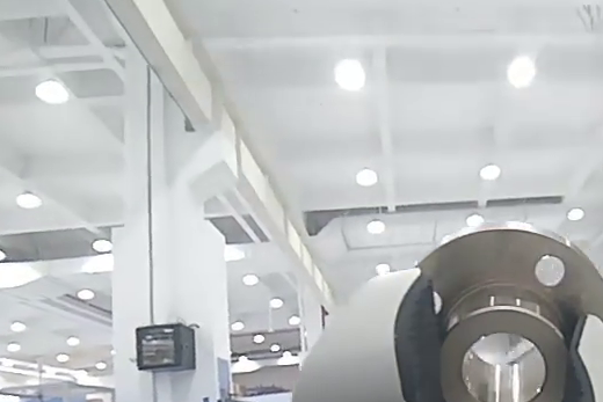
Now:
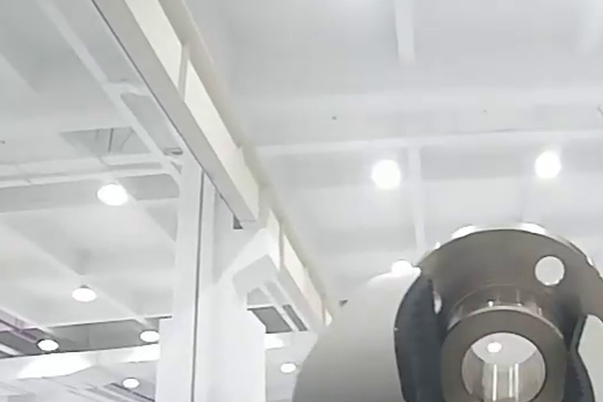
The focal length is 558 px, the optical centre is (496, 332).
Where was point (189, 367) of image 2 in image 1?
[146, 279]
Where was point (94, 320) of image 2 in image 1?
[41, 228]
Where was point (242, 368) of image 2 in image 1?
[203, 280]
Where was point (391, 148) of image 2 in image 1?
[355, 47]
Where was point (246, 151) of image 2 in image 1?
[196, 44]
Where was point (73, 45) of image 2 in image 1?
out of view
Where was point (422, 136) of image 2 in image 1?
[389, 33]
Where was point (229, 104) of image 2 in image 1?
out of view
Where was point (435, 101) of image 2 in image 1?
out of view
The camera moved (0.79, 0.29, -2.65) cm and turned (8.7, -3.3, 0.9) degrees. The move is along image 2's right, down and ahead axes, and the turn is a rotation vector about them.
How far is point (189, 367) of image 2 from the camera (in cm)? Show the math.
Same point in image 1: (146, 279)
Lens distortion: too large to triangulate
Estimated depth ≈ 576.4 cm
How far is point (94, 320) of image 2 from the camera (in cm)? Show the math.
Same point in image 1: (41, 228)
Lens distortion: too large to triangulate
Estimated depth ≈ 693.4 cm
